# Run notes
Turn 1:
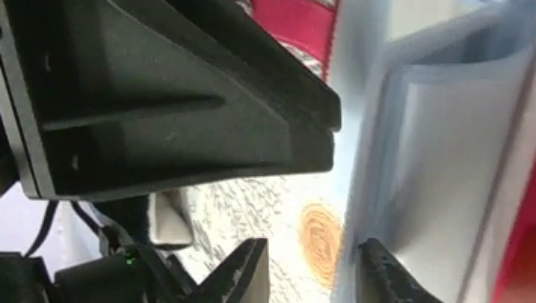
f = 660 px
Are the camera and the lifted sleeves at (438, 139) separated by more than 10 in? Nope
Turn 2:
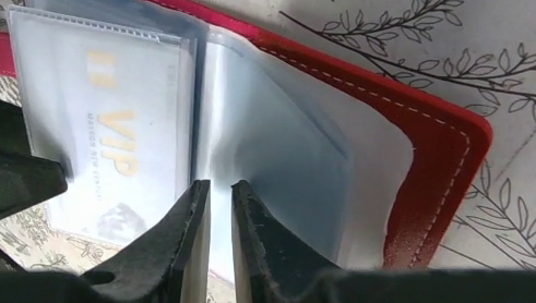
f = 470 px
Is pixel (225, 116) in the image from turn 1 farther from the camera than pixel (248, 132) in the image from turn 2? Yep
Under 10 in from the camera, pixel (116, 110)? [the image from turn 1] Yep
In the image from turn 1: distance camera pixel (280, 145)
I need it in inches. ~7.3 in
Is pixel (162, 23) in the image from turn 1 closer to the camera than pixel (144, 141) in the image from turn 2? Nope
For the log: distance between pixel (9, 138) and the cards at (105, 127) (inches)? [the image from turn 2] ~1.7 in
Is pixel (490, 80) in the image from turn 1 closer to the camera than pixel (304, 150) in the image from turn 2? Nope
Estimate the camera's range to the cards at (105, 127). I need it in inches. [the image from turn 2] ~5.7 in
